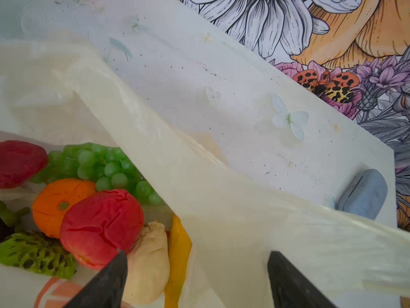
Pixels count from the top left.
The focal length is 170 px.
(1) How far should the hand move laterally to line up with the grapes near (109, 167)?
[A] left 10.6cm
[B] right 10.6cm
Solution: [A]
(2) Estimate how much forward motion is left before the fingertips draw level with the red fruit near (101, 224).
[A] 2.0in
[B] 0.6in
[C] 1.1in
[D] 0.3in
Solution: [A]
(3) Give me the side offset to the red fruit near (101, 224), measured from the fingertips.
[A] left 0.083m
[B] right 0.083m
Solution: [A]
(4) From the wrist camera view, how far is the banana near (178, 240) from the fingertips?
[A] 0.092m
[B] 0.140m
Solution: [B]
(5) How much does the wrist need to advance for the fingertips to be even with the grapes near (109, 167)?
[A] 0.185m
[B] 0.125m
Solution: [B]
